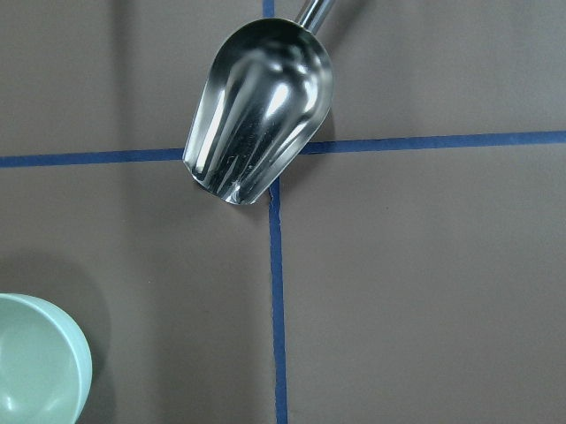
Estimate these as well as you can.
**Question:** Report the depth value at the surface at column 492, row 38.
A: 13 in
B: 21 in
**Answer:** A

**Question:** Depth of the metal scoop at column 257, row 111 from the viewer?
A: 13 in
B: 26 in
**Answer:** A

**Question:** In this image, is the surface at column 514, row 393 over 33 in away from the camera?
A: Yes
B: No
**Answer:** B

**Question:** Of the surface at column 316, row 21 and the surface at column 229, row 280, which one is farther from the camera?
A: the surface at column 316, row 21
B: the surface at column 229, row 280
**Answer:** B

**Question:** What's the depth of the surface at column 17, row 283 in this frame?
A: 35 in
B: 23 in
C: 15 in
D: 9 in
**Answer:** C

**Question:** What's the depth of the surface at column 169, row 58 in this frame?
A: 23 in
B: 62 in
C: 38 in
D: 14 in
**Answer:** D

